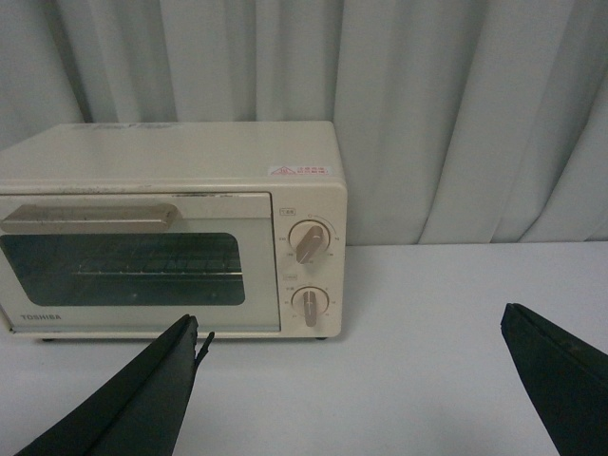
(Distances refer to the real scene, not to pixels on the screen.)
The estimated distance from pixel column 111, row 400 to pixel column 407, row 190 is 52.4 cm.
In camera coordinates, pixel column 225, row 327 has a depth of 39.8 cm.
The distance between the lens and pixel column 407, row 190 is 55.0 cm.
Depth-wise, pixel column 376, row 173 exceeds pixel column 177, row 66 by 8.6 cm.
The distance from the camera to pixel column 447, row 176 is 51.8 cm.
